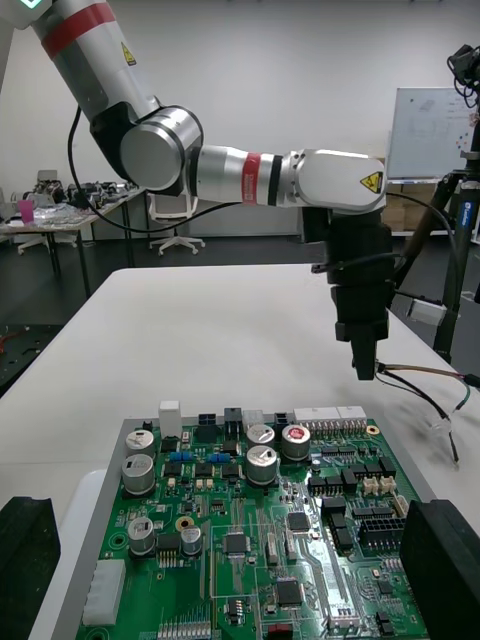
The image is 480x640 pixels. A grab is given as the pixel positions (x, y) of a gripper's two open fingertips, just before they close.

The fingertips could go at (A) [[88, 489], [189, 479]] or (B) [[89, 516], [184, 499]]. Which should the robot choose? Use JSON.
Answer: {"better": "A", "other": "misses"}

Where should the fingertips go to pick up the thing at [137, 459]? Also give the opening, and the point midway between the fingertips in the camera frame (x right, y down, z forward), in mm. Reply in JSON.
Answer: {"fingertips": [[104, 490], [173, 473]], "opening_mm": 40, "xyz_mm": [-55, 93, 227]}

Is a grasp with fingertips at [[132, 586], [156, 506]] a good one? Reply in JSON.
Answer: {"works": true}

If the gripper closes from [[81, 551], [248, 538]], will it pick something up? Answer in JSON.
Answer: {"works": true}

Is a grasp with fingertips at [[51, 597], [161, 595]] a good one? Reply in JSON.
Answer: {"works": true}

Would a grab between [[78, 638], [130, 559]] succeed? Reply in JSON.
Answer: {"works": false, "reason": "slips"}

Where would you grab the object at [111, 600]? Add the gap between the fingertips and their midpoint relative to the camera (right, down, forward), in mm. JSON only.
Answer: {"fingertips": [[66, 595], [146, 594]], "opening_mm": 35, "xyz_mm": [-56, 121, 171]}

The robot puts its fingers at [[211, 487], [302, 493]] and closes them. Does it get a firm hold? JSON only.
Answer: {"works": false, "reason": "slips"}

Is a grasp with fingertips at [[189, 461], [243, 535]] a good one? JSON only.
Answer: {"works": false, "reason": "misses"}

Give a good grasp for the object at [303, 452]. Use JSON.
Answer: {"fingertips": [[224, 466], [314, 436]]}

